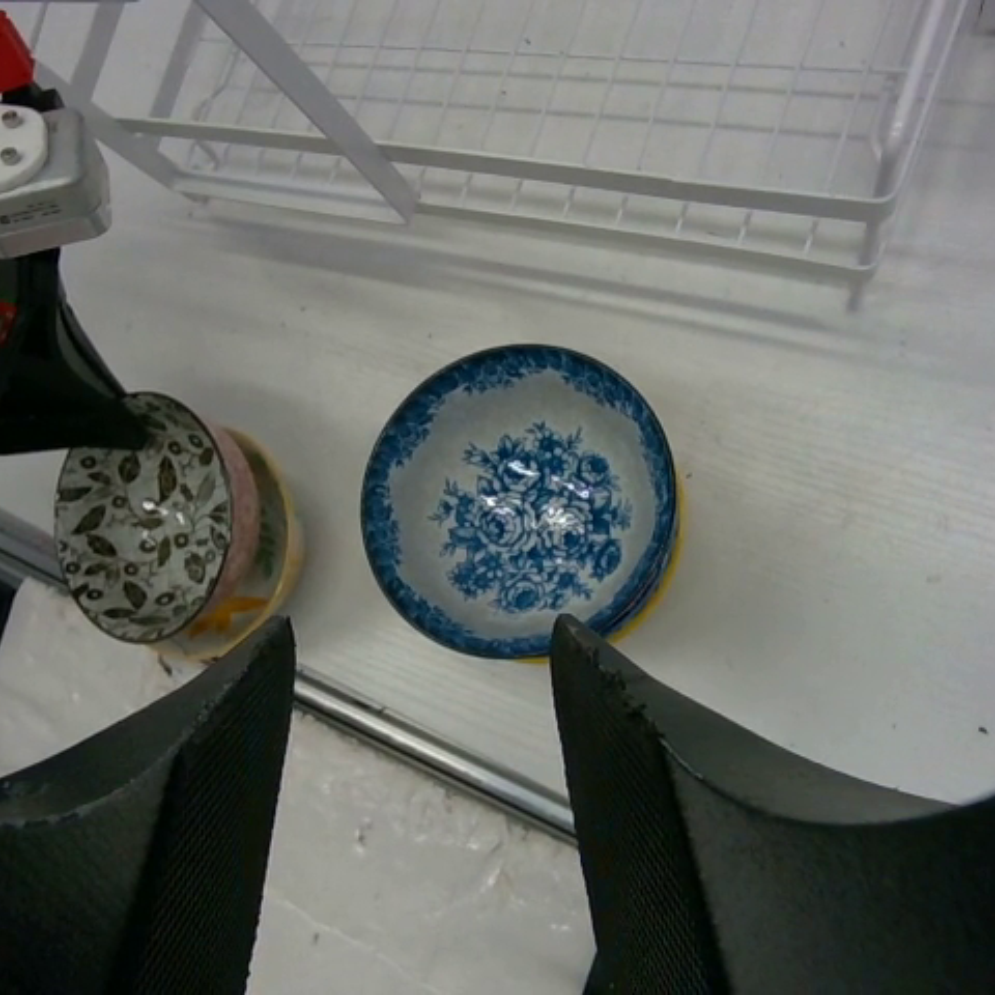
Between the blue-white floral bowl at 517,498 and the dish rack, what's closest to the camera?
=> blue-white floral bowl
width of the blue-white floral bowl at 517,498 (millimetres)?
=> 116
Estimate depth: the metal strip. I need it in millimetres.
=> 398
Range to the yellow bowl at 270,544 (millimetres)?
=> 384
